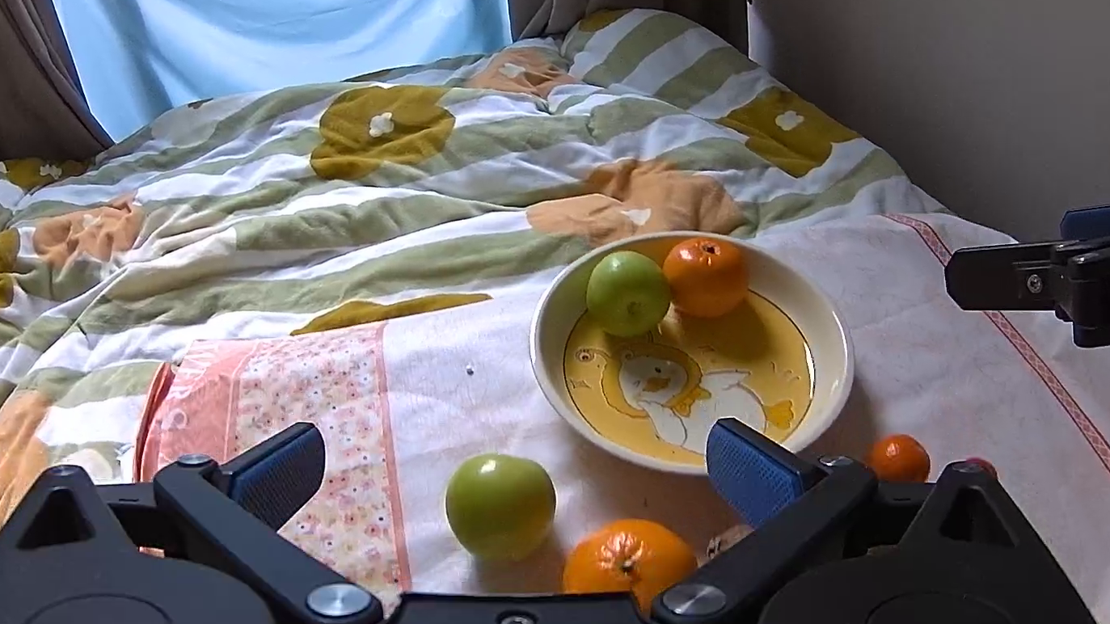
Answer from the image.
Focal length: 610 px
### False or true: from the camera, it is false that the orange near (708, 274) is right of the green apple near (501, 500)?
Options: false | true
false

### If a person has spotted the orange near (708, 274), is looking leftward in the picture the right advice for finding the green apple?
Options: yes | no
yes

### If the photo is revealed on screen with an upward wipe, which of the orange near (708, 274) or the green apple shows up first?
Options: the green apple | the orange
the green apple

